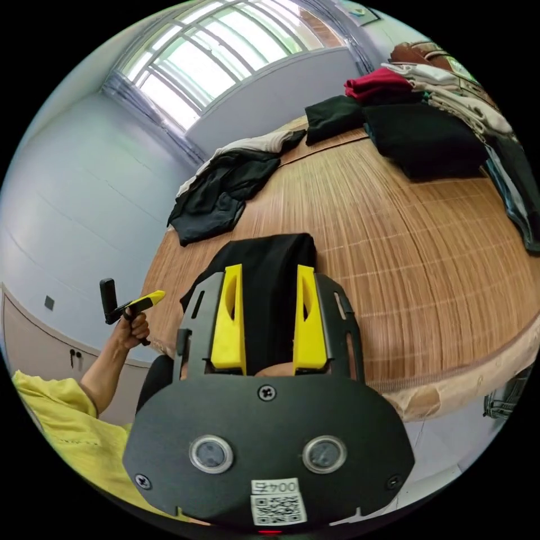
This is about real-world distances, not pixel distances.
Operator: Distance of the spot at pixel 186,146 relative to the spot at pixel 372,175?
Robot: About 234.8 centimeters.
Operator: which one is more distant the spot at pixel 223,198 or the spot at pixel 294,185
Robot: The spot at pixel 223,198.
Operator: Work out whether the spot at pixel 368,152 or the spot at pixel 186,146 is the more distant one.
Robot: The spot at pixel 186,146.
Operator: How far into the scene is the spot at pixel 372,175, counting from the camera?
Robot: About 31.6 centimeters.
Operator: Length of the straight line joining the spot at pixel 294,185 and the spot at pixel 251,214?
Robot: About 17.8 centimeters.
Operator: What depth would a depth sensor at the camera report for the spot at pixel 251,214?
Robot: About 52.7 centimeters.
